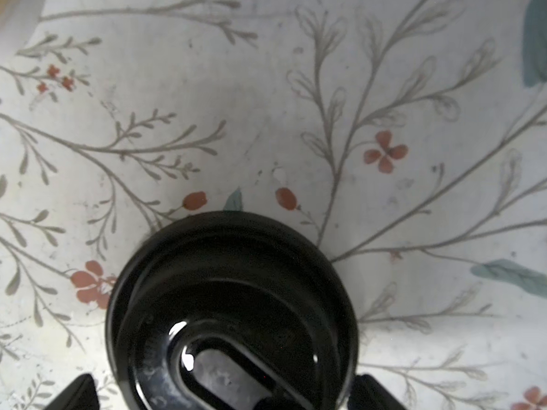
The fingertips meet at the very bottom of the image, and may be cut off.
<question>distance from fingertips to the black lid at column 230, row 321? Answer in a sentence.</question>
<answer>The fingertips are 2.1 centimetres from the black lid at column 230, row 321.</answer>
